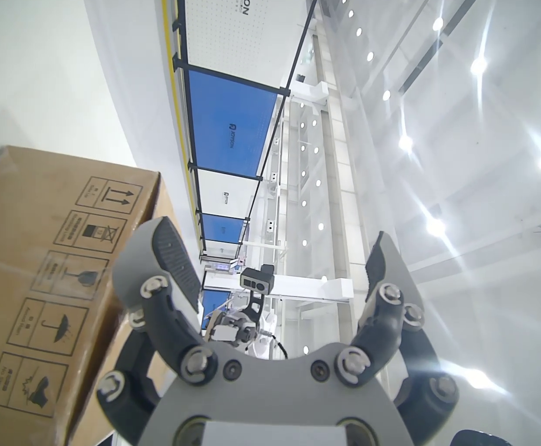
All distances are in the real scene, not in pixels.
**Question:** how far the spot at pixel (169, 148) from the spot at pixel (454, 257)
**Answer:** 4.44 m

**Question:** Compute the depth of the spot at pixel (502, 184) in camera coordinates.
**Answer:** 2.66 m

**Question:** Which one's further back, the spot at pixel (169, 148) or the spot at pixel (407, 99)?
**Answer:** the spot at pixel (407, 99)

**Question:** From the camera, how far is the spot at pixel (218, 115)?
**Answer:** 2.43 m

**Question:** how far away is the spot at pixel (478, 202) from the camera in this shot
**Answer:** 2.94 m

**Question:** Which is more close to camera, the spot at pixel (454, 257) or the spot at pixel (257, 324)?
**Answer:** the spot at pixel (257, 324)

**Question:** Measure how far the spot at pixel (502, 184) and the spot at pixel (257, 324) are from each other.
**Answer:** 4.09 m

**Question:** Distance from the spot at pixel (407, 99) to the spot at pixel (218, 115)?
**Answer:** 4.19 m

